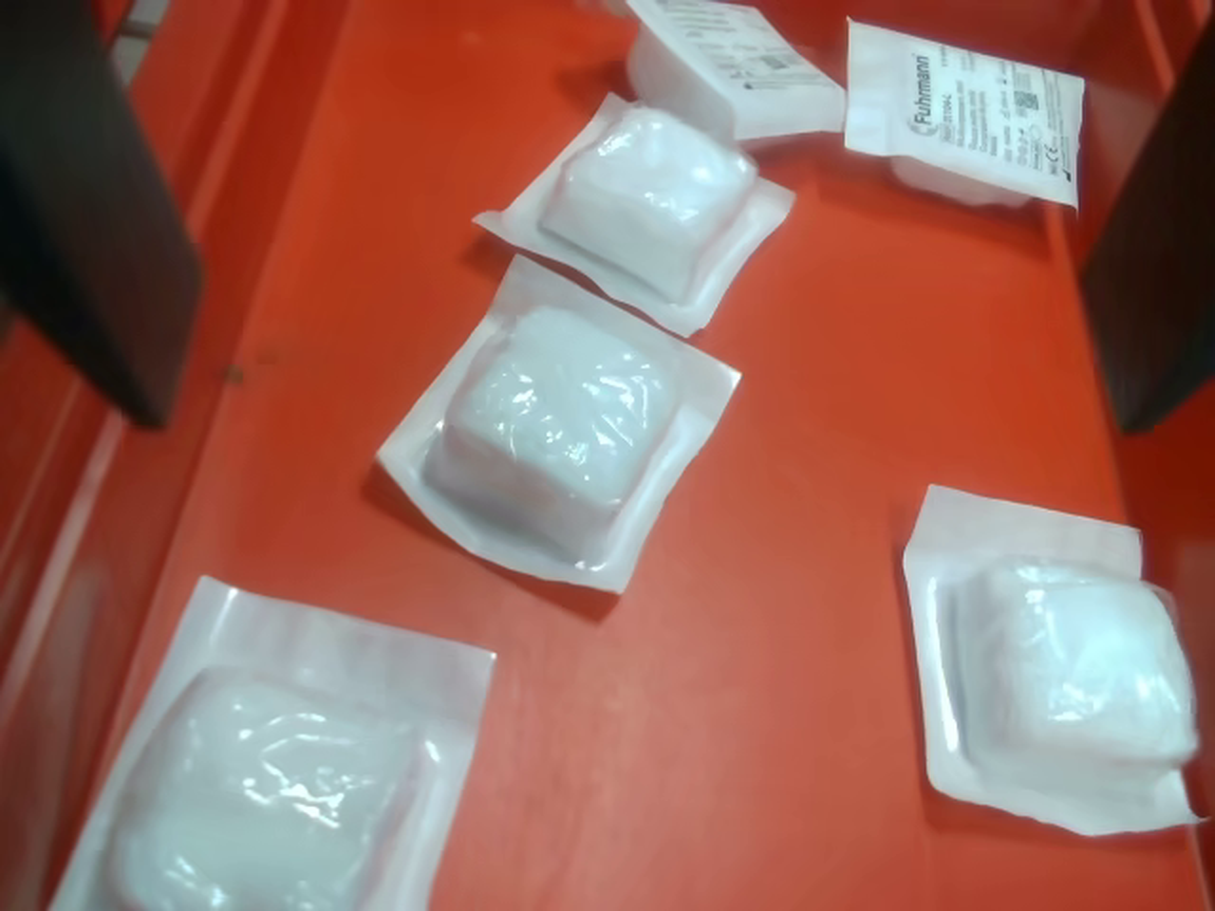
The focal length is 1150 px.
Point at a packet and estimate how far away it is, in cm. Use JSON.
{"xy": [545, 446], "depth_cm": 27.5}
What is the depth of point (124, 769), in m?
0.237
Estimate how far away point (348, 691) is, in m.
0.254
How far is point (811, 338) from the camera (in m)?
0.349
